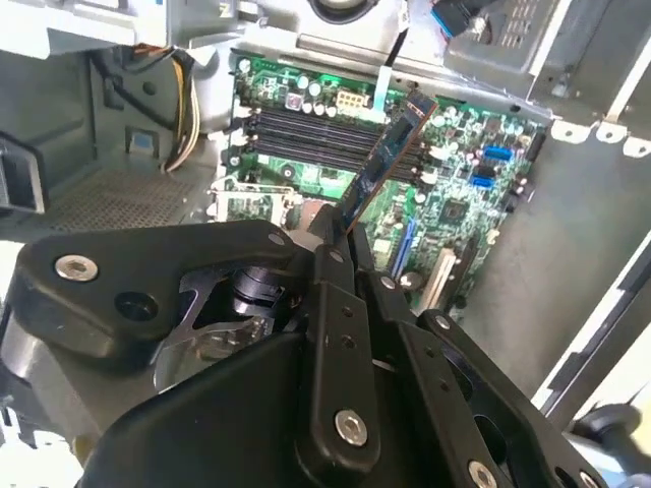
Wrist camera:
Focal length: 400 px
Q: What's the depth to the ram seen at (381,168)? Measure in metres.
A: 0.142 metres.
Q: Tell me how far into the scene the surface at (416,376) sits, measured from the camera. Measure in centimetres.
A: 8.0 centimetres.
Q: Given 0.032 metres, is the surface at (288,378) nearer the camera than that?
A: No.
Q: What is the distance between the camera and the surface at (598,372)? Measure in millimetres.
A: 228 millimetres.
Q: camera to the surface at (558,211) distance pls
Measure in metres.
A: 0.293 metres.
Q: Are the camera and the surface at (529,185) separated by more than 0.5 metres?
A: No.
